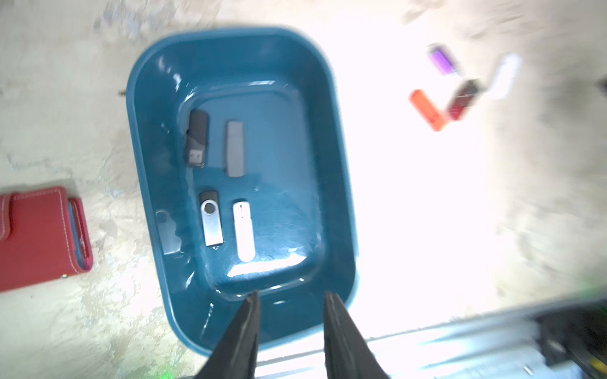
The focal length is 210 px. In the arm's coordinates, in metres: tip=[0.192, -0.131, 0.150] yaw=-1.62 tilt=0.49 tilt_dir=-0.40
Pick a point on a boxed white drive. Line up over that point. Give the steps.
Boxed white drive: pixel (244, 231)
Where the gripper would land: (272, 232)
Offset right in the image ≈ -0.030 m
Offset up in the image ≈ 0.004 m
Image right, in the arm's axes = (cos(yaw), sin(yaw)) = (cos(-1.62), sin(-1.62)) = (-0.049, -0.999)
Image up, in the arm's axes = (-sin(yaw), cos(yaw)) = (0.999, -0.049)
Move = offset right × image right + offset up × image up = -0.030 × (-0.049, -0.999) + 0.004 × (0.999, -0.049) = (0.005, 0.030) m
Goal = tip + move = (0.192, -0.131) + (0.005, 0.030) = (0.197, -0.101) m
Length of the move = √(0.005² + 0.030²) = 0.030 m
Lined up before moving (within 0.02 m)? 0.030 ≥ 0.02, so no
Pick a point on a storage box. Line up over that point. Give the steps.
Storage box: pixel (323, 157)
Where the gripper would land: (272, 232)
Offset right in the image ≈ 0.053 m
Offset up in the image ≈ 0.077 m
Image right, in the arm's axes = (cos(yaw), sin(yaw)) = (cos(-1.62), sin(-1.62)) = (-0.049, -0.999)
Image up, in the arm's axes = (-sin(yaw), cos(yaw)) = (0.999, -0.049)
Move = offset right × image right + offset up × image up = 0.053 × (-0.049, -0.999) + 0.077 × (0.999, -0.049) = (0.074, -0.057) m
Goal = tip + move = (0.192, -0.131) + (0.074, -0.057) = (0.266, -0.188) m
Length of the move = √(0.074² + (-0.057)²) = 0.093 m
Lined up before moving (within 0.02 m)? 0.093 ≥ 0.02, so no
